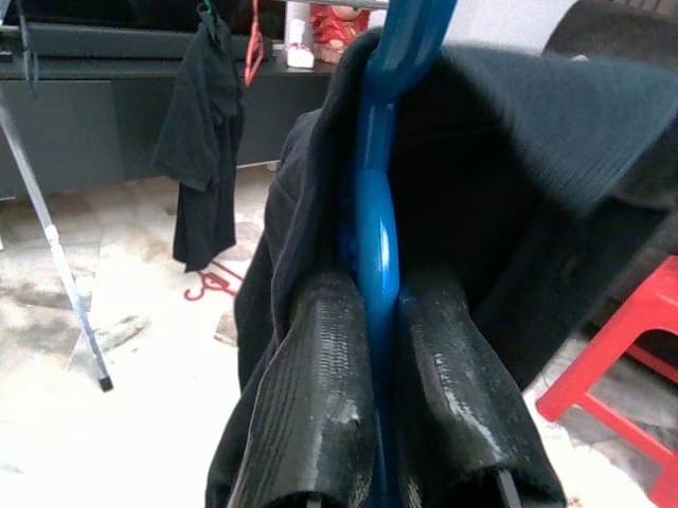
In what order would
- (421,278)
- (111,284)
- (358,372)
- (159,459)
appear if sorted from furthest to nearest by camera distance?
1. (111,284)
2. (159,459)
3. (421,278)
4. (358,372)

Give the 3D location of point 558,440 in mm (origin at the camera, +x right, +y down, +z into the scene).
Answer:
(516, 439, 1014)

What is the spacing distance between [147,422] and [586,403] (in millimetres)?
973

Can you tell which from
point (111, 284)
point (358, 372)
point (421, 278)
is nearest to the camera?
point (358, 372)

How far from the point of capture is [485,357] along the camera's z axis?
0.207 feet

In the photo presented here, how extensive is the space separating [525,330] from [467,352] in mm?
50

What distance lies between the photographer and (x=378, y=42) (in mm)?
74

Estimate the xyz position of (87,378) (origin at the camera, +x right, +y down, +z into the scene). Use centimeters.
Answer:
(-55.5, 26.4, 92.2)

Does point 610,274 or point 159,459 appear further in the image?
point 159,459

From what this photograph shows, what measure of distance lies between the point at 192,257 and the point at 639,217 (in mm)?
1087

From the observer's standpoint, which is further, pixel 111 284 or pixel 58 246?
pixel 111 284

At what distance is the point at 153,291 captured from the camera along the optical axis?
115.7 cm

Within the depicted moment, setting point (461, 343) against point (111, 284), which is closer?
point (461, 343)

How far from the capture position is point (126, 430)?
0.854 metres

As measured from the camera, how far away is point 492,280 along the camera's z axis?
4.28 inches

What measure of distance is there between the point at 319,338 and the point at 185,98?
88.6 cm

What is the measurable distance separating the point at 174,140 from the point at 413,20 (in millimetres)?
881

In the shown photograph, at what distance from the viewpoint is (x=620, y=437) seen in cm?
105.3

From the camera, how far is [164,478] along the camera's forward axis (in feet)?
2.626

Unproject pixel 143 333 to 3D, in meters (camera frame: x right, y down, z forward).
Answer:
(-0.486, 0.188, 1.039)

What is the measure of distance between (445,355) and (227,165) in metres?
1.056

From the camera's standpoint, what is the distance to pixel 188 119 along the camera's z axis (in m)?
0.849

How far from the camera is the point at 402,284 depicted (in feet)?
0.278
